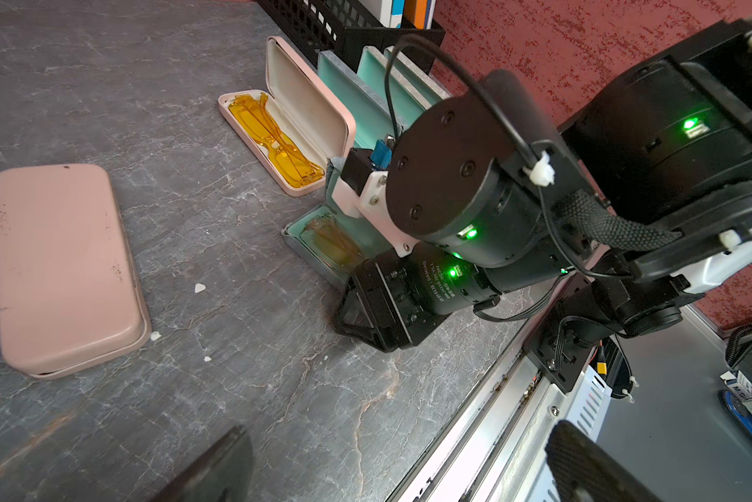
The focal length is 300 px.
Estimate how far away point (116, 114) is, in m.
0.336
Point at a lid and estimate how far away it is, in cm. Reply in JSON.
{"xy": [334, 185], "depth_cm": 25.8}
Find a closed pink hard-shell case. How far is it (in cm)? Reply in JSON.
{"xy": [64, 265], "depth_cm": 21.9}
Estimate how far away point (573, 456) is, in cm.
8.3
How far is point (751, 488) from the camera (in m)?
0.393
